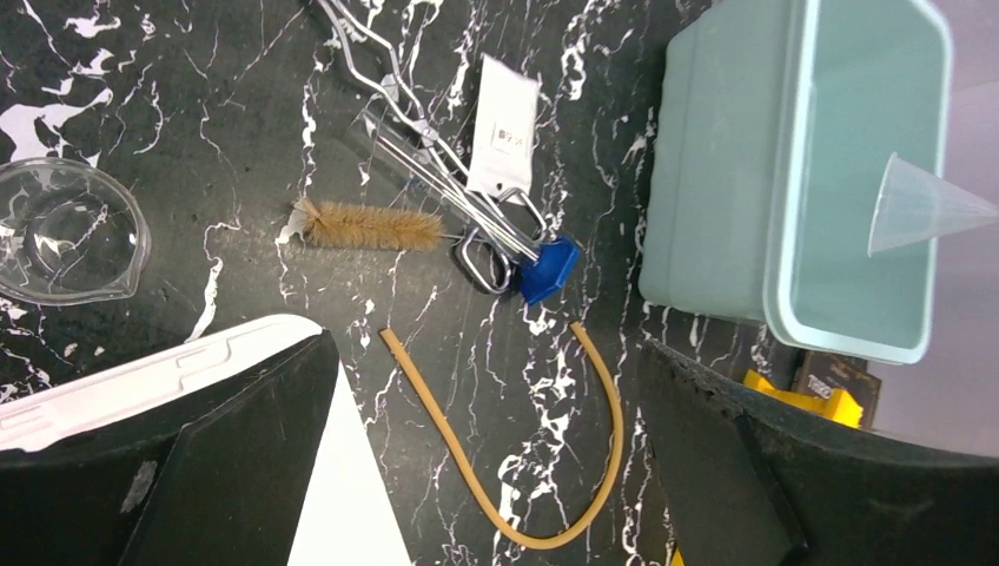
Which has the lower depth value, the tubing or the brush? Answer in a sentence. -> I'd say the brush.
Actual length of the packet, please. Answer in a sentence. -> I'd say 3.7 in.
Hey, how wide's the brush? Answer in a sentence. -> It measures about 1.0 in.
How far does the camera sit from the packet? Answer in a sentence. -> I'd say 14.5 in.
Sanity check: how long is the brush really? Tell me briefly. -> Roughly 3.8 in.
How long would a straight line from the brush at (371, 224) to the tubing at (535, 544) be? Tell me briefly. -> Straight line: 10.7 in.
